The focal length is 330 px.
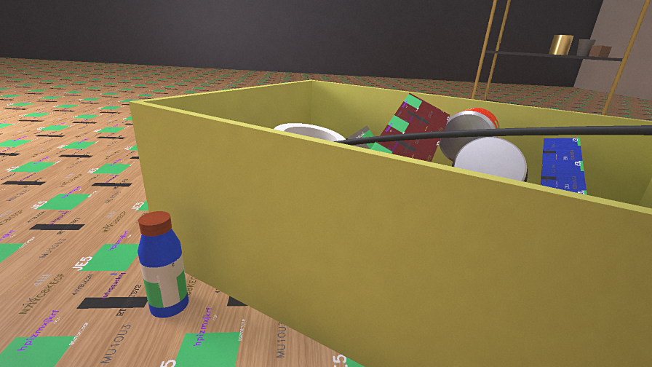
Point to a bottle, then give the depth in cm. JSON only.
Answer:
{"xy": [161, 265], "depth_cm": 34.2}

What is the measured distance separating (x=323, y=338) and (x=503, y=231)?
21.9 cm

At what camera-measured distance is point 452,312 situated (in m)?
0.26

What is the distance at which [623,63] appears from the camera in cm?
146.4

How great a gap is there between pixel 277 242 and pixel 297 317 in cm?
9.0

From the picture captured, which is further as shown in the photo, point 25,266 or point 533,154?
point 533,154

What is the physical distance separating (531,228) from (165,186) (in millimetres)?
378

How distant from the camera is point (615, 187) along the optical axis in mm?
494

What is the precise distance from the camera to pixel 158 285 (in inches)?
13.76

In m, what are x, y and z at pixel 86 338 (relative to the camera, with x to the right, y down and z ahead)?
(-0.249, 0.161, 0.337)

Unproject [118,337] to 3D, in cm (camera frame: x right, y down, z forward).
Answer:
(-21.7, 16.1, 34.1)

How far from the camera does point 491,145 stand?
1.158ft

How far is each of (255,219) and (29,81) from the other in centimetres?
228.9

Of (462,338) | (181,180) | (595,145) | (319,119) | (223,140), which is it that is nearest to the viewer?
(462,338)

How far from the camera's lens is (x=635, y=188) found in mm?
483

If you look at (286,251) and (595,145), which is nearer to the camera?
(286,251)

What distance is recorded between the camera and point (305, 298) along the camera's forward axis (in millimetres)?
336

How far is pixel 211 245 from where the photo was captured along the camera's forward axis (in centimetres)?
38.9
